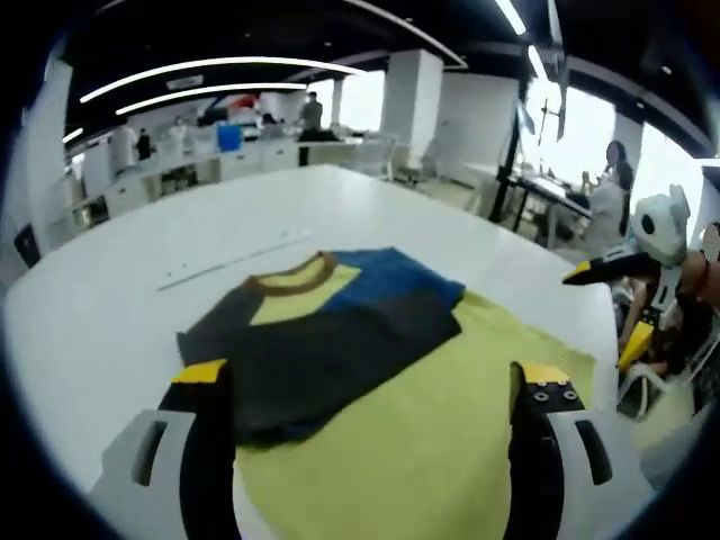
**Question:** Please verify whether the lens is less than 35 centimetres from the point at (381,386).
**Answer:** yes

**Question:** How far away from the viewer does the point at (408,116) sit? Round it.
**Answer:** 367 centimetres

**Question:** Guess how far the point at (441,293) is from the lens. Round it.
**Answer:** 30 centimetres

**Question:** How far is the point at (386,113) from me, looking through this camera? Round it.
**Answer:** 399 centimetres

